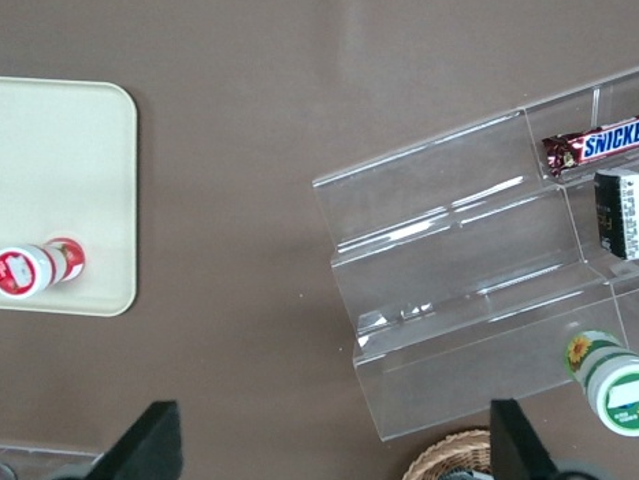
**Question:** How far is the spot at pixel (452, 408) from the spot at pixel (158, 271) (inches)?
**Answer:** 13.9 inches

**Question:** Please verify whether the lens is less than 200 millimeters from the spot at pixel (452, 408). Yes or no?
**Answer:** no

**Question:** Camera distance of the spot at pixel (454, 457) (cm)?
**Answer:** 61.5 centimeters

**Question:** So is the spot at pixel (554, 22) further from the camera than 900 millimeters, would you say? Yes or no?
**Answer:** no

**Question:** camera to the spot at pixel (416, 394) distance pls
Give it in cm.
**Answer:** 52.3 centimeters

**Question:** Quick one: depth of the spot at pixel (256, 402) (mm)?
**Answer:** 649 millimeters

